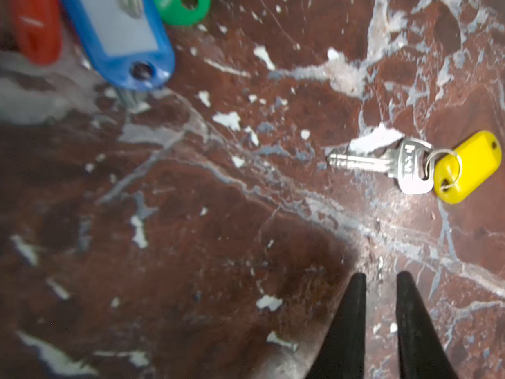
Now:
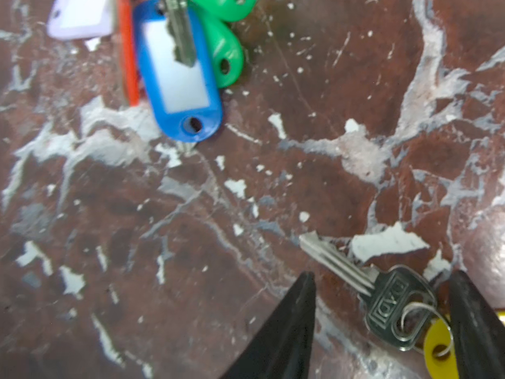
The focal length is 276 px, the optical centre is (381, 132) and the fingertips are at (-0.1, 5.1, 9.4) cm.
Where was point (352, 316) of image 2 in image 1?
[361, 205]
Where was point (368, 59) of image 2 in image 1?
[336, 2]
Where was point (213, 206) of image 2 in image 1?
[203, 144]
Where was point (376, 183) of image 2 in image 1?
[360, 97]
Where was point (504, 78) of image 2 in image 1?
[427, 18]
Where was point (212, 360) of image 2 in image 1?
[231, 302]
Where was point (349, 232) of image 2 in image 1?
[347, 138]
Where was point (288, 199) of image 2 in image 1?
[287, 122]
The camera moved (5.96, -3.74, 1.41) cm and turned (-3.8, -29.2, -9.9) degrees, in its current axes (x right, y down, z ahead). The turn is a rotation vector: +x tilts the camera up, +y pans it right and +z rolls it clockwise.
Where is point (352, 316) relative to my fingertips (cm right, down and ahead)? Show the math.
Match in image 1: (361, 205)
Lens distortion: small
With the camera's turn undone = (361, 205) rotated by (3.8, 29.2, 9.9) degrees = (496, 199)
Disparity in x = 496 − 352 = 144 px
Pixels from centre = 496 − 381 = 115 px
Depth = (focal length × move right − pixels from centre × move ahead) ÷ disparity = (276 × 5.96 − 115 × 1.41) ÷ 144 = (1644.96 − 162.15) ÷ 144 = 1482.81 ÷ 144 = 10.3 cm
Right of the camera ≈ -1.1 cm
Down from the camera ≈ 6.4 cm
From the fingertips = (right, down, depth) − fingertips = (-1.1, 6.4, 10.3) − (-0.1, 5.1, 9.4) = (-1.0, 1.3, 0.9) cm
Between the fingers? maybe
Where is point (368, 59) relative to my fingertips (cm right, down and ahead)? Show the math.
Match in image 1: (336, 2)
Lens distortion: small
With the camera's turn undone = (336, 2) rotated by (3.8, 29.2, 9.9) degrees = (510, -25)
Disparity in x = 510 − 368 = 142 px
Pixels from centre = 510 − 381 = 129 px
Depth = (focal length × move right − pixels from centre × move ahead) ÷ disparity = (276 × 5.96 − 129 × 1.41) ÷ 142 = (1644.96 − 181.89) ÷ 142 = 1463.07 ÷ 142 = 10.3 cm
Right of the camera ≈ -0.5 cm
Down from the camera ≈ -2.5 cm
From the fingertips = (right, down, depth) − fingertips = (-0.5, -2.5, 10.3) − (-0.1, 5.1, 9.4) = (-0.4, -7.6, 0.9) cm
Between the fingers? no
